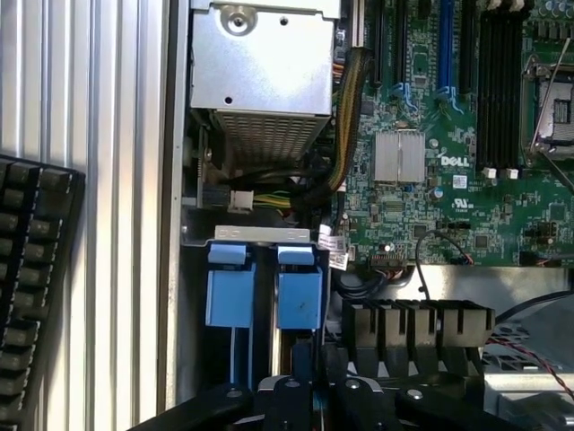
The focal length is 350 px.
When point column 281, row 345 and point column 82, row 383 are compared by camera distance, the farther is point column 82, row 383.
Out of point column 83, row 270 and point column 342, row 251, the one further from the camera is point column 83, row 270.
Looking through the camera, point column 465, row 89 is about 0.304 m away.
